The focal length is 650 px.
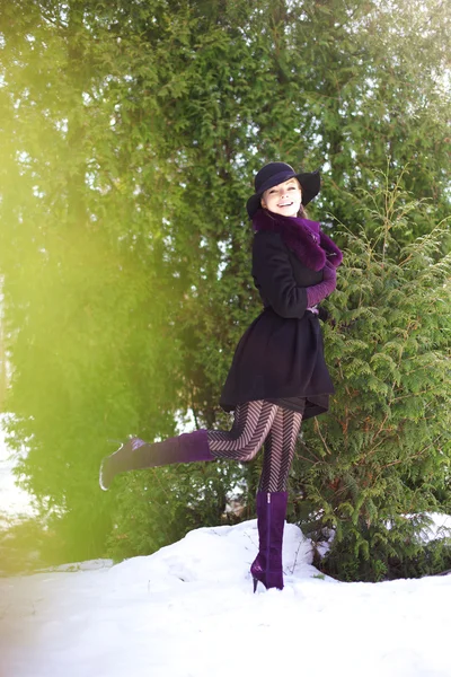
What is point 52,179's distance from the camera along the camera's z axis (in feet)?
13.4

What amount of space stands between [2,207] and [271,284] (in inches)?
88.9

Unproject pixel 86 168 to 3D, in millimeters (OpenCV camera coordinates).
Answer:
(-894, -1089, 4164)

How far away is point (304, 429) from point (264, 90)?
227 centimetres

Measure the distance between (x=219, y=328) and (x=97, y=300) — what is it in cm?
83

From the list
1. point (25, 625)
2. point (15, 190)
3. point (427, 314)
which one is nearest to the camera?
point (25, 625)

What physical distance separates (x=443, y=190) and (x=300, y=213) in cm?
184

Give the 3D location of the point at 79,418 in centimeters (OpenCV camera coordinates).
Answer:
(-97, 53, 429)

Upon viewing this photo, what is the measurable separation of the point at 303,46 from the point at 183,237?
5.01 feet

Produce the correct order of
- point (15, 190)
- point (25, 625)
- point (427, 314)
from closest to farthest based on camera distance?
point (25, 625) < point (427, 314) < point (15, 190)

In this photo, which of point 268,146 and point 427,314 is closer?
point 427,314

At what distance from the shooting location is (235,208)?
14.2 ft

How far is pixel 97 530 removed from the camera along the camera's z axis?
4551 millimetres

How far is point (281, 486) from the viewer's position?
287cm

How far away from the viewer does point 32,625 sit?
8.10 ft

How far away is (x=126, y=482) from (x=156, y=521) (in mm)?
327

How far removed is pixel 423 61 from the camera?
4449mm

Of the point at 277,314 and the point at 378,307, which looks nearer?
the point at 277,314

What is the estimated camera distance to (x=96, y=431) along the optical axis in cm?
432

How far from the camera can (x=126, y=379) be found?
174 inches

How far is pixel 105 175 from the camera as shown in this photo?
164 inches

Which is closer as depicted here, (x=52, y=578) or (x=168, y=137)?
(x=52, y=578)

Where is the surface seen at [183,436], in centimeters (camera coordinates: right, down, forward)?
(-18, 41, 275)
